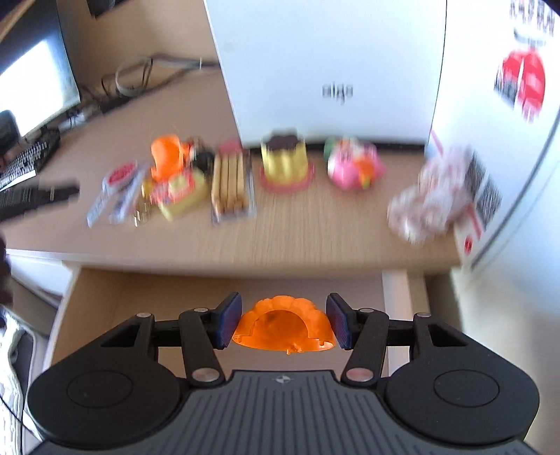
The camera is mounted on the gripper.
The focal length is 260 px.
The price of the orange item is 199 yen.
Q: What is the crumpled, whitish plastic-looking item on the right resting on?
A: the desk top
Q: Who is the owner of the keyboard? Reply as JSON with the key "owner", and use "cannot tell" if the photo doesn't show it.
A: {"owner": "cannot tell"}
Q: Which of these is closer to the viewer: the orange ridged mould near x=282, y=327 or the biscuit-stick pack near x=229, y=182?
A: Should be the orange ridged mould.
Q: Depth of the spot at x=360, y=415 from the viewer?
A: I'd say 1.8 inches.
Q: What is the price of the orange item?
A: The orange item's price is 199 yen.
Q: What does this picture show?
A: A black gripper holds an orange ridged object in front of a brown desk with colourful small items, a crumpled whitish wrapper and a keyboard on top.
